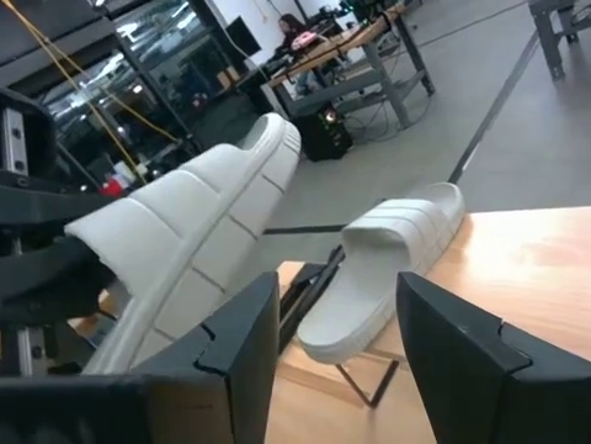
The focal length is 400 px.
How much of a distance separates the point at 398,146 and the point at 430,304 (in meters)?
3.285

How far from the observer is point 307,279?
79.0 centimetres

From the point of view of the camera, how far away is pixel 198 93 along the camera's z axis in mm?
4823

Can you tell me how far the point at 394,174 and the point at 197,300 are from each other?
2849 millimetres

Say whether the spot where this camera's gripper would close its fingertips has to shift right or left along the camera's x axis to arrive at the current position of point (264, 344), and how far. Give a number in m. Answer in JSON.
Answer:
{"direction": "left", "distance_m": 0.020}

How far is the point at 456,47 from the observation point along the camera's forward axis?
4.252 m

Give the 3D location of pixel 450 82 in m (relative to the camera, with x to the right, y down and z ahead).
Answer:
(1.423, -1.284, 3.605)

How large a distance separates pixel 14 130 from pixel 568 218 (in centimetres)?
44.4

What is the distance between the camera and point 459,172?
95.66 inches

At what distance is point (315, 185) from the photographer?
3531 millimetres

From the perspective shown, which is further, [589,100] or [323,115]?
[323,115]

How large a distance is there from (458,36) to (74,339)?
5.196 metres

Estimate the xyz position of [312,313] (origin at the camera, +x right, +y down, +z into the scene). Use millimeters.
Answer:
(18, 98, 432)

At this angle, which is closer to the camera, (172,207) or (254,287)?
(254,287)

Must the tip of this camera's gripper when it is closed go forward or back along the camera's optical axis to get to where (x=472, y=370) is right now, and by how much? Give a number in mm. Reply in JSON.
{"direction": "back", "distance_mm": 41}

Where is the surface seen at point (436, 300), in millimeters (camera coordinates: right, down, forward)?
(30, 17, 85)

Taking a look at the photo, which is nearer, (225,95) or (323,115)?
(323,115)

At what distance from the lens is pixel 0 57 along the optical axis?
391.2cm

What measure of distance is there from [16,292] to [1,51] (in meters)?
4.896

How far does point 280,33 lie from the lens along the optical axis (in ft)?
13.575

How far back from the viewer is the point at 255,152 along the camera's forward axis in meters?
0.187

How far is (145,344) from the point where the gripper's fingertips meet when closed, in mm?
85

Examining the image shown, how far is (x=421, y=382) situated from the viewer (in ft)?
0.291

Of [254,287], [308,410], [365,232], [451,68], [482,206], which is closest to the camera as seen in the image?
[254,287]

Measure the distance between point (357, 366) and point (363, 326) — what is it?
9.14 inches

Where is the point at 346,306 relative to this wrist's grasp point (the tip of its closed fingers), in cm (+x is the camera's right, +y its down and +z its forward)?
(3.9, 7.0, 30.4)

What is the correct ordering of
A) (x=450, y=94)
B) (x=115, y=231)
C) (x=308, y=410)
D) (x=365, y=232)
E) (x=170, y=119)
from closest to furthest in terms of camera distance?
(x=115, y=231) < (x=365, y=232) < (x=308, y=410) < (x=450, y=94) < (x=170, y=119)
